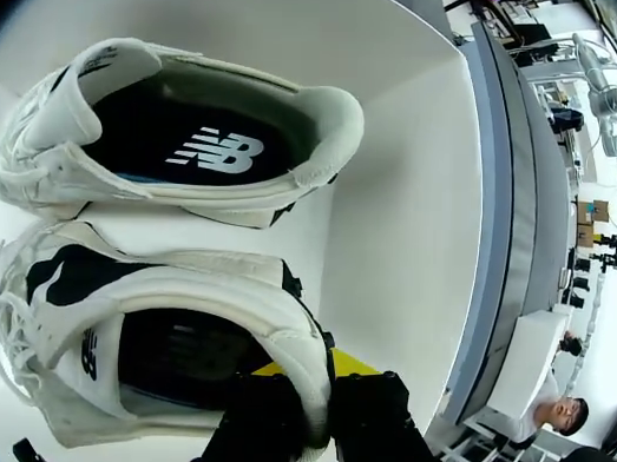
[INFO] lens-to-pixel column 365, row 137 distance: 189 mm
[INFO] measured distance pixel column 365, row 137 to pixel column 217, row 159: 115 mm
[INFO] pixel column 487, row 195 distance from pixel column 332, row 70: 525 mm
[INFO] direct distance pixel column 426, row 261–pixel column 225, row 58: 184 mm
